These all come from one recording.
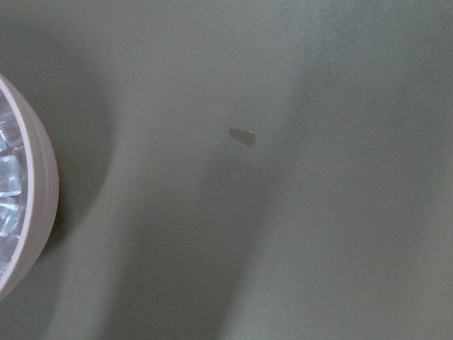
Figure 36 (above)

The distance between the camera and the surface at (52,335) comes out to 317 mm.
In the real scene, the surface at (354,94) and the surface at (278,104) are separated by 59 mm, point to point.
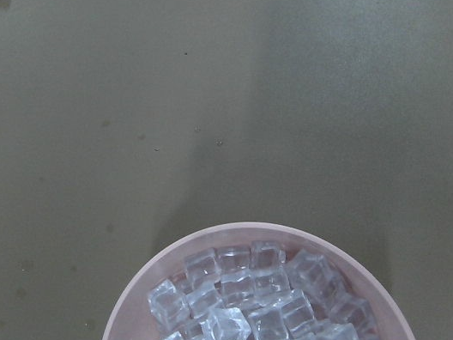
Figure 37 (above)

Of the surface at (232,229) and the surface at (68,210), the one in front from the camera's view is the surface at (232,229).
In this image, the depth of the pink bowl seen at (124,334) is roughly 277 mm.
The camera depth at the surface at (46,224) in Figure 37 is 388 mm.
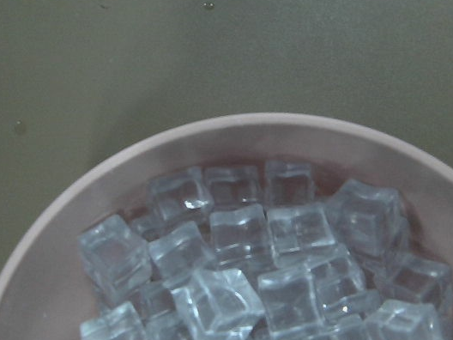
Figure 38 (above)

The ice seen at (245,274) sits 160 mm from the camera.
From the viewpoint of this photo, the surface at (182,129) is 129 mm away.
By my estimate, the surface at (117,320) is 166 mm from the camera.
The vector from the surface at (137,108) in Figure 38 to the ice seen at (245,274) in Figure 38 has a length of 119 mm.
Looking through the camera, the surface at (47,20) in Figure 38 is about 233 mm away.
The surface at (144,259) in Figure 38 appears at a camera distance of 164 mm.
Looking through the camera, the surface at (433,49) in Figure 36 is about 306 mm away.
